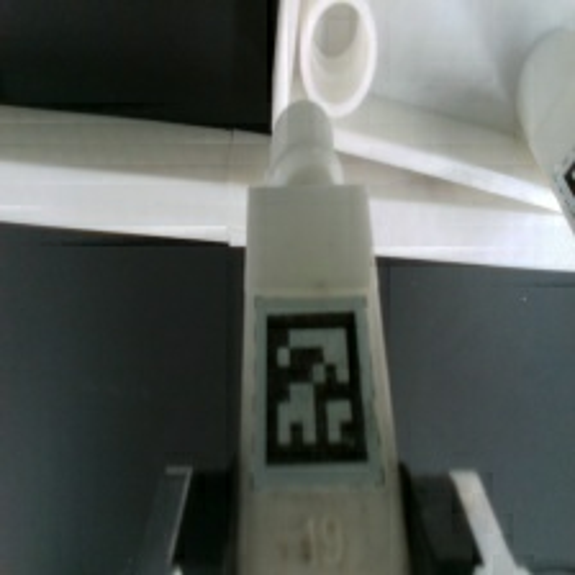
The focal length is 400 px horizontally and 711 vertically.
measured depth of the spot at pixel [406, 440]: 32 centimetres.
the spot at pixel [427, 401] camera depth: 31 centimetres.
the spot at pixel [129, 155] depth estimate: 20 centimetres.
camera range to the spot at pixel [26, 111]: 21 centimetres.
